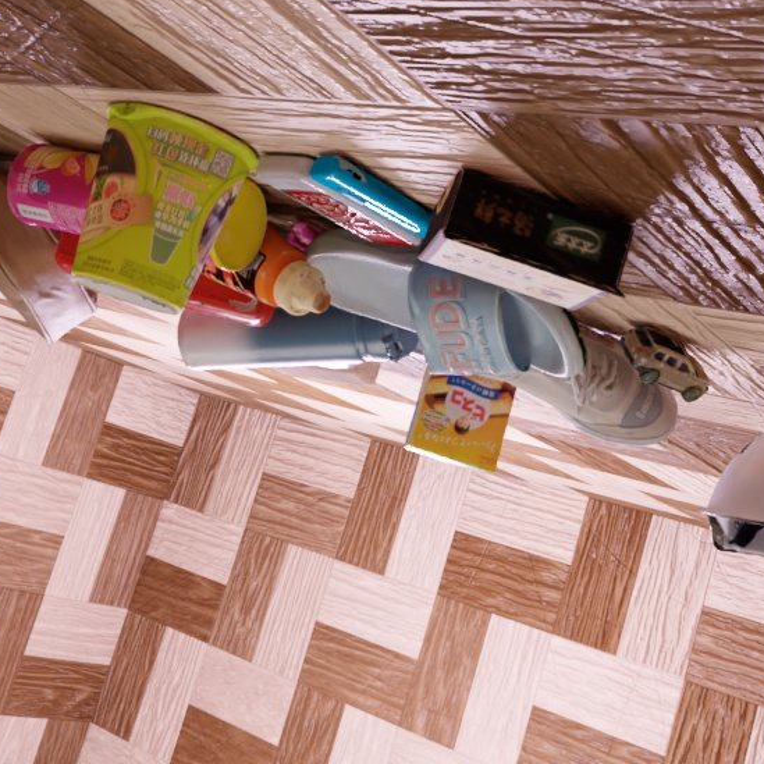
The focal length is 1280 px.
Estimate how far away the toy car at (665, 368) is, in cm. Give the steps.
Endpoints: (627, 330), (698, 399)
Physical span ≈ 8.1 cm
Span in pixels = √((698 - 627)² + (399 - 330)²) = 99 px
Depth = focal length · physical span / span in pixels = 1280 · 8.1 / 99 = 104.7 cm
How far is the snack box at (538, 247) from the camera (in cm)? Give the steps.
Endpoints: (434, 210), (622, 273)
Physical span ≈ 12.3 cm
Span in pixels = √((622 - 434)² + (273 - 210)²) = 198 px
Depth = focal length · physical span / span in pixels = 1280 · 12.3 / 198 = 79.5 cm
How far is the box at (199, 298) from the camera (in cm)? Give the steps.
Endpoints: (55, 250), (274, 313)
Physical span ≈ 20.3 cm
Span in pixels = √((274 - 55)² + (313 - 250)²) = 228 px
Depth = focal length · physical span / span in pixels = 1280 · 20.3 / 228 = 114.0 cm
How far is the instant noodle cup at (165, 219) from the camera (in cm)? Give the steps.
Endpoints: (189, 114), (129, 302)
Physical span ≈ 13.6 cm
Span in pixels = √((189 - 129)² + (302 - 114)²) = 197 px
Depth = focal length · physical span / span in pixels = 1280 · 13.6 / 197 = 88.4 cm
